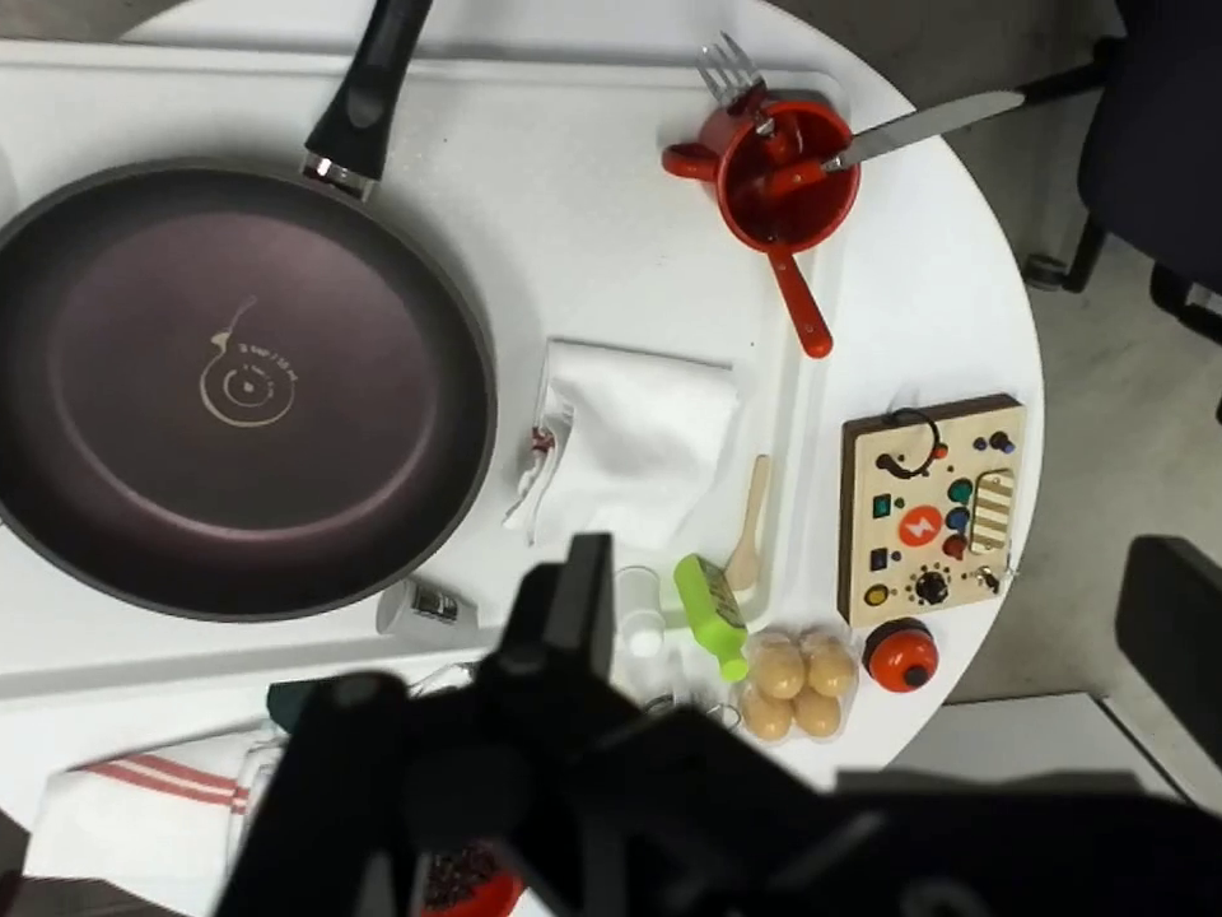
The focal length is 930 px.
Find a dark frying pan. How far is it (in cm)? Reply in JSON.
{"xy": [222, 438], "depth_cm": 63.1}
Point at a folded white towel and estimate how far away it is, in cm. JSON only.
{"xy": [651, 434], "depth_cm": 68.1}
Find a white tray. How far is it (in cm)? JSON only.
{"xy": [559, 191], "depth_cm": 61.1}
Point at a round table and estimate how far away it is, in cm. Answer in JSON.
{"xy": [928, 293], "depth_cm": 71.5}
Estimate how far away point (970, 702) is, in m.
2.111
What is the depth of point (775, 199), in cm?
59.7
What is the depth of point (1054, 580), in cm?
199.3
